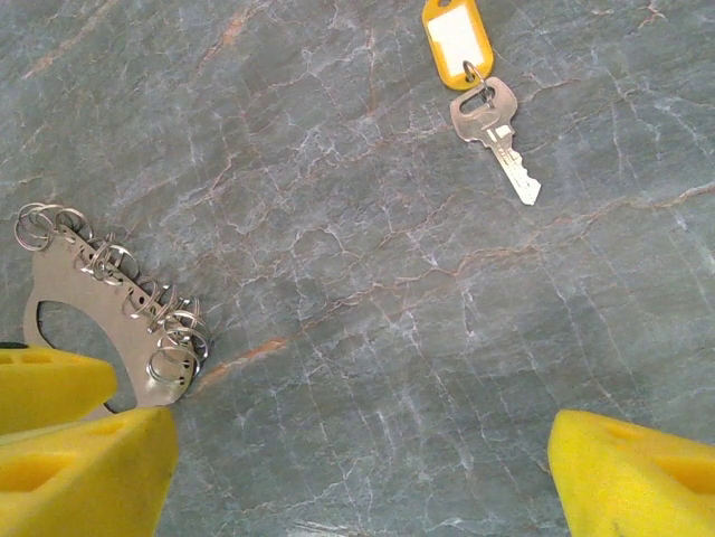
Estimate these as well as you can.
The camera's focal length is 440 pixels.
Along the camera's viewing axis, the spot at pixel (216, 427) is 202 millimeters out.
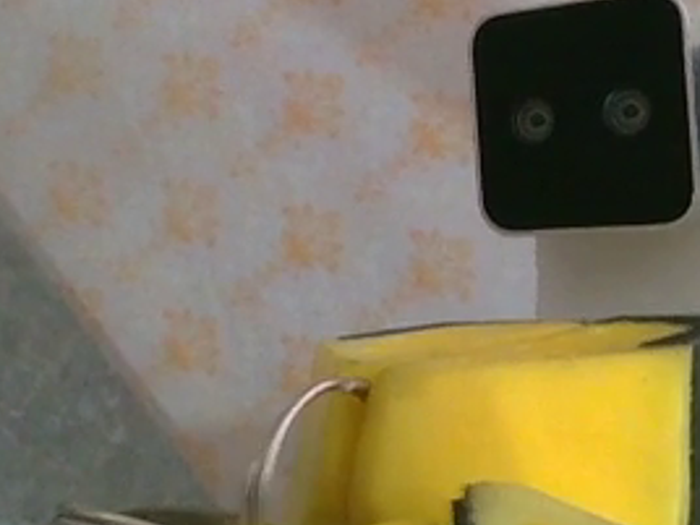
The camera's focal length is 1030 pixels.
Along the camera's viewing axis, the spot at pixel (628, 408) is 106 millimeters out.
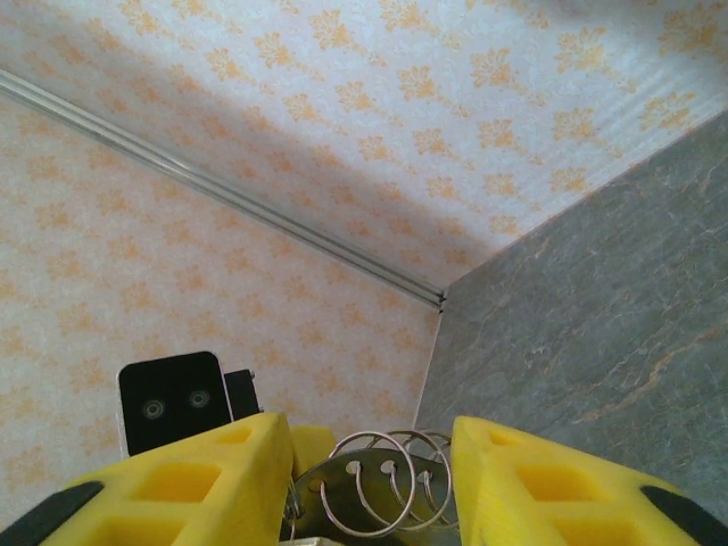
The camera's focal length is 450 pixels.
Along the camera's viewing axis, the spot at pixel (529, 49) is 482 millimeters out.
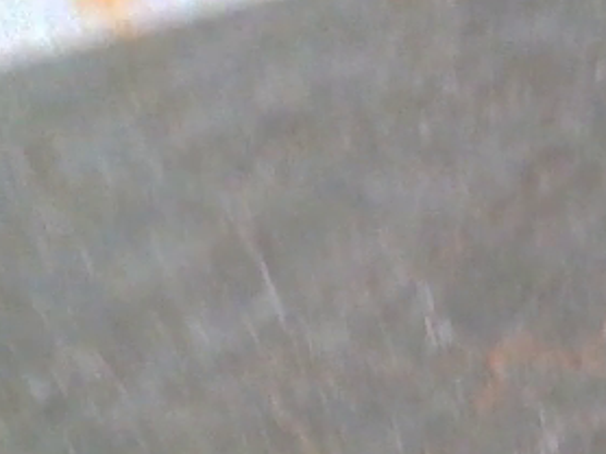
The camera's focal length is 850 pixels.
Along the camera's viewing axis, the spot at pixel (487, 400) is 248 millimeters out.
